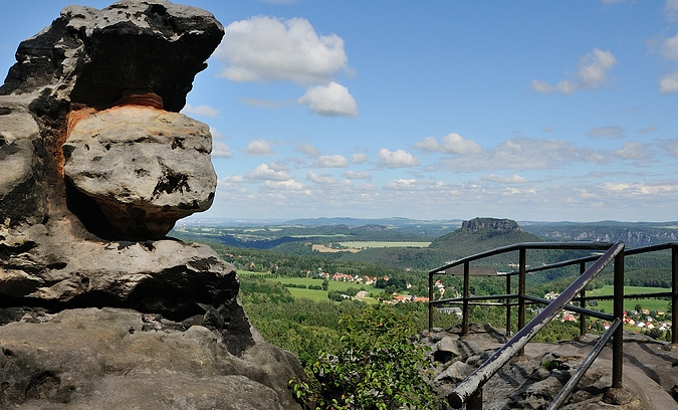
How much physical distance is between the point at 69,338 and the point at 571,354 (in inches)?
239

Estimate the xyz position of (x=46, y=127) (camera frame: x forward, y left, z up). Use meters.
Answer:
(7.51, 3.96, 1.05)

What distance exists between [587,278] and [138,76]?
21.3 ft

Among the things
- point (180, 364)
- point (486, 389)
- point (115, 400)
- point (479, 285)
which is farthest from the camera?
point (479, 285)

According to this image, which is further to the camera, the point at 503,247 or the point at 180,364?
the point at 503,247

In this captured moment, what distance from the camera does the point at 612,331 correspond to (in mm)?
5239

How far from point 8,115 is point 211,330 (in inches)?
150

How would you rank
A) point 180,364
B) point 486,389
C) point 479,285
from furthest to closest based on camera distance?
1. point 479,285
2. point 486,389
3. point 180,364

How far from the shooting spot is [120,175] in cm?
704

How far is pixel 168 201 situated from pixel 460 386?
521cm

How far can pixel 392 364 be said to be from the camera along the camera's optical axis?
23.1 feet

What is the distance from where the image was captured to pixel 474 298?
375 inches

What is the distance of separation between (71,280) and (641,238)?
7755 centimetres

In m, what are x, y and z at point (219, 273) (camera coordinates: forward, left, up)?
(7.42, 1.57, -0.90)

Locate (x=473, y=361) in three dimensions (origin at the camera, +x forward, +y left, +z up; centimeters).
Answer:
(853, -194, -227)

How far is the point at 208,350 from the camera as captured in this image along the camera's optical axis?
22.2ft

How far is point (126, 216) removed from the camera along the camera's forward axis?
7327 mm

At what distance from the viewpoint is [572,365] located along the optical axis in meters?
6.92

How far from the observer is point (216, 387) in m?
5.55

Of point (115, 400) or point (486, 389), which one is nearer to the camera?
point (115, 400)

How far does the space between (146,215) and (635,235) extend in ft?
269

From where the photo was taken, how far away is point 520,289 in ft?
26.4

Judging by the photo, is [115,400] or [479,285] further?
[479,285]
